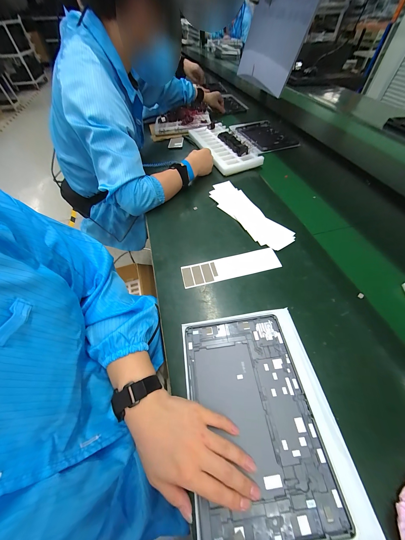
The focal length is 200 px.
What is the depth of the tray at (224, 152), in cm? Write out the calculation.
Endpoints: (195, 128), (248, 170)
Actual size ≈ 26.2 cm
Size in the image = sqrt((248 - 195)^2 + (170 - 128)^2) = 68 px
Distance from the camera = focal length * actual size / size in the image = 200 * 26.2 / 68 = 77.1 cm
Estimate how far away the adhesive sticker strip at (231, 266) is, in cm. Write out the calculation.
Endpoints: (182, 278), (277, 257)
Actual size ≈ 21.8 cm
Size in the image = sqrt((277 - 182)^2 + (278 - 257)^2) = 97 px
Distance from the camera = focal length * actual size / size in the image = 200 * 21.8 / 97 = 44.9 cm
